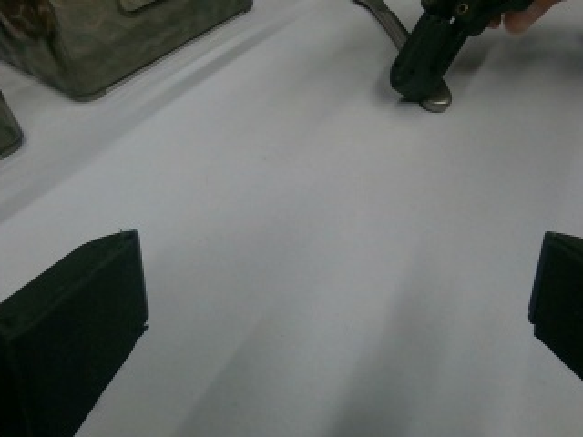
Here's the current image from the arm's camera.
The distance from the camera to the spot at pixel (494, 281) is 6.0 inches.
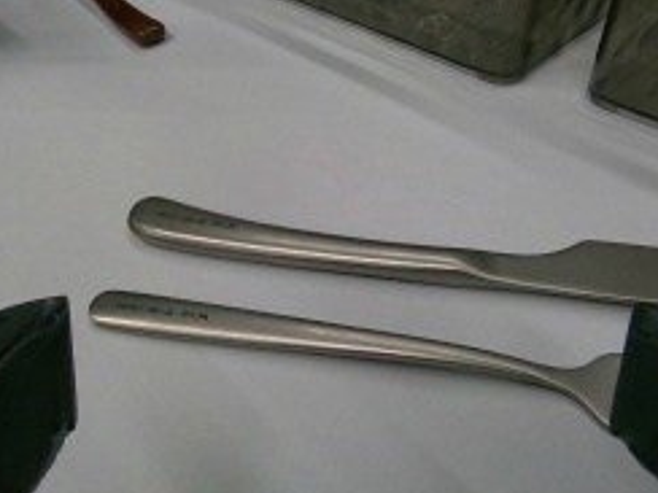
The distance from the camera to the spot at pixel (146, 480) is 5.2 inches.
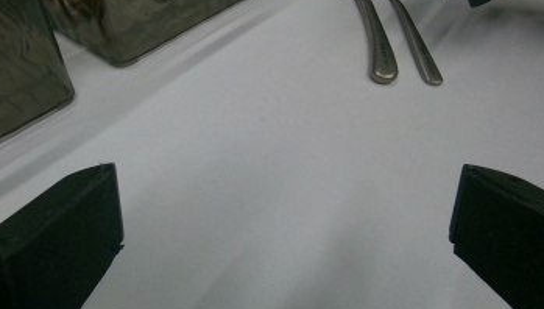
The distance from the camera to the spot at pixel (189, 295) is 5.0 inches.
